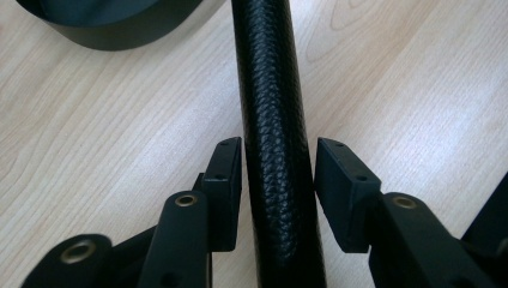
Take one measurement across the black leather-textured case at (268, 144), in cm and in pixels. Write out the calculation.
Physical span ≈ 2.1 cm
Edge pixels: (246, 146), (306, 141)
Apparent span = √((306 − 246)² + (146 − 141)²) = 60 px
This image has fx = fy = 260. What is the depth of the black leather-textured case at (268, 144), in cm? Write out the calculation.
Distance = focal length × physical span ÷ apparent span = 260 × 2.1 ÷ 60 = 9.1 cm
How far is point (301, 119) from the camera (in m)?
0.094
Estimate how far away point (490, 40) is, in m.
0.170
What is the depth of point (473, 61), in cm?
16.9
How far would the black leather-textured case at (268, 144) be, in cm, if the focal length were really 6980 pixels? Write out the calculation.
Distance = focal length × physical span ÷ apparent span = 6980 × 2.1 ÷ 60 = 244.3 cm
